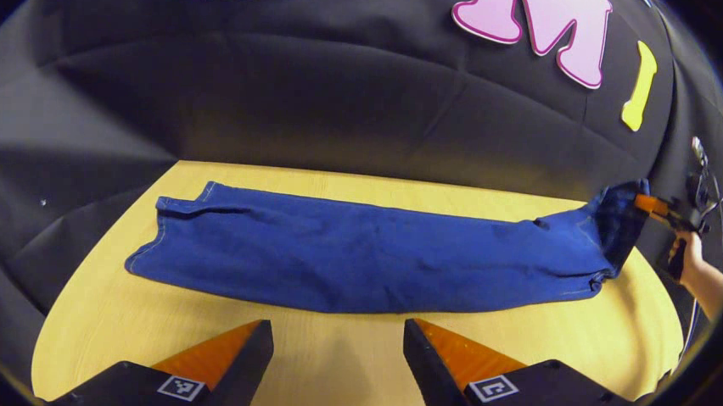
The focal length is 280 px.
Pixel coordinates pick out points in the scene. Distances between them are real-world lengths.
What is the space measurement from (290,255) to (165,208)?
0.192 meters

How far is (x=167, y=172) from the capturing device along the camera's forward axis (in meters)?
0.431

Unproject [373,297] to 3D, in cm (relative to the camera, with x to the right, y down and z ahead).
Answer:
(1.5, 11.7, 27.8)

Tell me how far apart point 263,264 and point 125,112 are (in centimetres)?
41.4

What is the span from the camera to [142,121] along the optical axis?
355 mm

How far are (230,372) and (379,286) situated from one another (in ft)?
0.744

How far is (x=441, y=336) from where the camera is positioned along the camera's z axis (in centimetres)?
12.6

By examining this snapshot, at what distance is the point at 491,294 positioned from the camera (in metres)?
0.298

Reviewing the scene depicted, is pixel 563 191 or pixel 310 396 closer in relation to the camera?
pixel 310 396

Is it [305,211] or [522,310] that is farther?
[305,211]

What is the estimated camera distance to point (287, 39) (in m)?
0.286

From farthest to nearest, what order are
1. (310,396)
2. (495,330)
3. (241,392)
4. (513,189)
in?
1. (513,189)
2. (495,330)
3. (310,396)
4. (241,392)

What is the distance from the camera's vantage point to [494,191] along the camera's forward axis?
0.571 meters

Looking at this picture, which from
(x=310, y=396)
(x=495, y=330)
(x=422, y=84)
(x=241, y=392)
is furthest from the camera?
(x=422, y=84)

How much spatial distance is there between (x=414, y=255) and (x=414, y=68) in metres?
0.295

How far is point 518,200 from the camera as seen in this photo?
55.4 centimetres

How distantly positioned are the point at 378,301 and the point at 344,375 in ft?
0.331

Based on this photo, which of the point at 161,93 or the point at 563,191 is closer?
the point at 161,93

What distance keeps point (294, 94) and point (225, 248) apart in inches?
10.45

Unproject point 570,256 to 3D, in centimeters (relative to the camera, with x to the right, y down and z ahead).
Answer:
(37.5, 10.6, 37.0)

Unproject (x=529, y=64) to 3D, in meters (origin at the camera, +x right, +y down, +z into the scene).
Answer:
(0.268, -0.243, 0.313)

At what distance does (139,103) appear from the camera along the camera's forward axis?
0.323m

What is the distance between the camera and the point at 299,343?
0.218 metres
